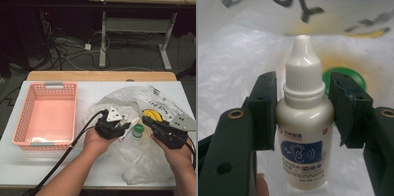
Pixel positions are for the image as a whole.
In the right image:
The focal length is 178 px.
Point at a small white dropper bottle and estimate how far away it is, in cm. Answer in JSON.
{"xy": [304, 122], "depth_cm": 7.9}
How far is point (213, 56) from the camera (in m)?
0.233
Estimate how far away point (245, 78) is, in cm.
21.0
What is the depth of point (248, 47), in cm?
24.9
